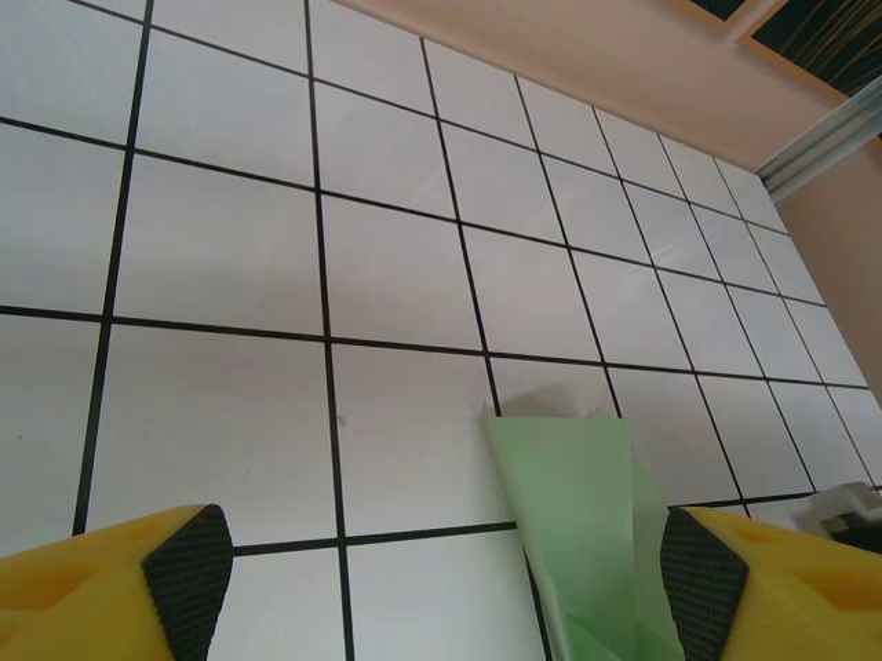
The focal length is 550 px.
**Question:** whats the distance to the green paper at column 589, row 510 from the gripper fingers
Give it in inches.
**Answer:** 9.7 inches

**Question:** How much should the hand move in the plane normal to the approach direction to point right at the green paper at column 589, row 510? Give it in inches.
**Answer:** right 3.3 inches; down 6.2 inches

